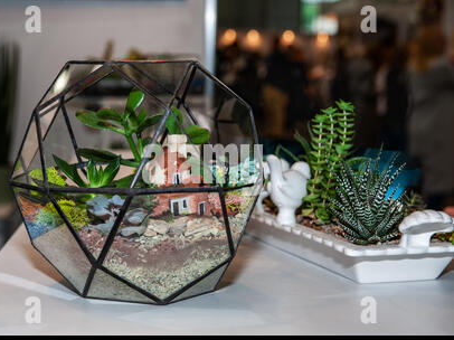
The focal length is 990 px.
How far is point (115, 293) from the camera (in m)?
0.933
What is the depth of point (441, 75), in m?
3.109
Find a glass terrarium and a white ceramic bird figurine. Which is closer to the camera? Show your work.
Glass terrarium: pixel (138, 179), depth ≈ 87.6 cm
White ceramic bird figurine: pixel (287, 188), depth ≈ 107.3 cm
Compare the depths: 87.6 < 107.3
Answer: glass terrarium
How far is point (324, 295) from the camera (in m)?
0.962
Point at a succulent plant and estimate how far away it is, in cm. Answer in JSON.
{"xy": [325, 156], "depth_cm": 107.9}
